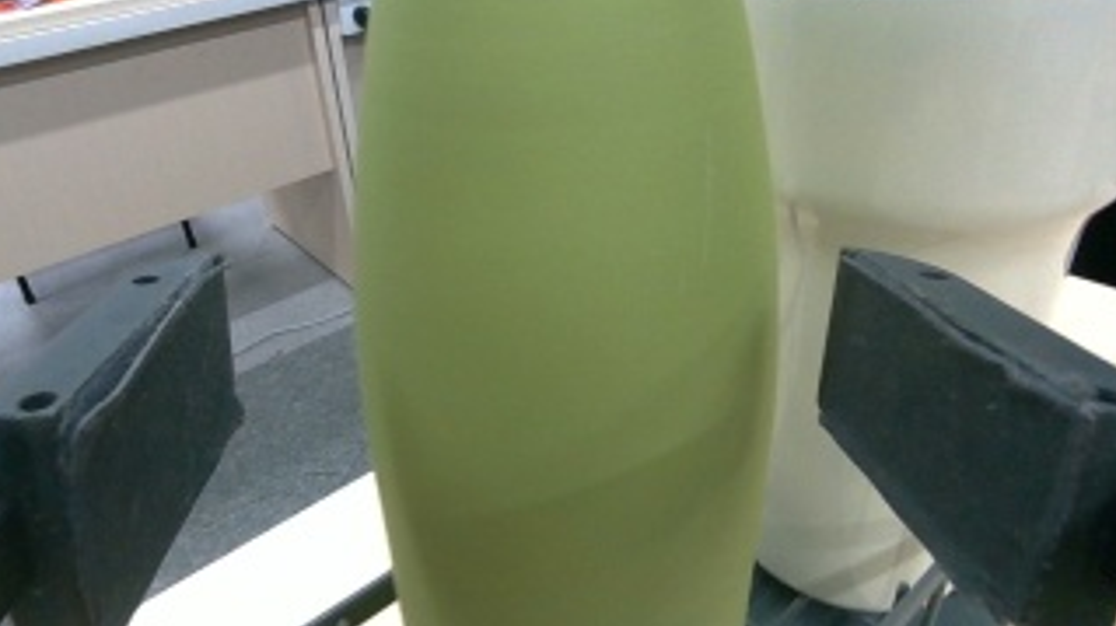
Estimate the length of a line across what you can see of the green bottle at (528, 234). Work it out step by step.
Real size: about 5.9 cm
Edges: (358, 234), (771, 234)
Size in the image = 771 - 358 = 413 px
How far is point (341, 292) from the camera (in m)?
1.811
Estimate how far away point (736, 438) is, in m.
0.111
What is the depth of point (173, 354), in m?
0.084
